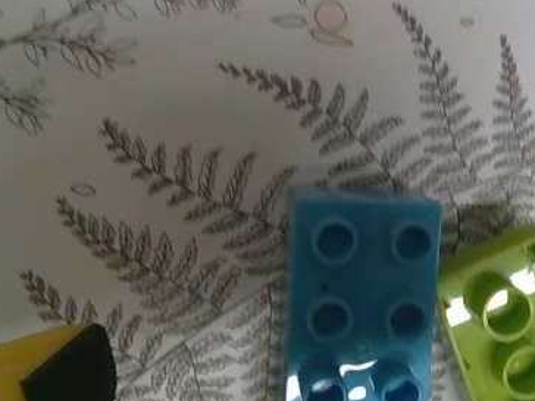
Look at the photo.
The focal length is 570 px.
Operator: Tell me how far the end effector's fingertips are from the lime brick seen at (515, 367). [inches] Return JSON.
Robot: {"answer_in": 2.6}
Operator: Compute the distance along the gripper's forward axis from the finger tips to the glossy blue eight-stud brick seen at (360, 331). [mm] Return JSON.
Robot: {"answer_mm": 22}
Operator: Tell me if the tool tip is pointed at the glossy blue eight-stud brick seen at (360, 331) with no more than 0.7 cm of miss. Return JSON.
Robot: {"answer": false}
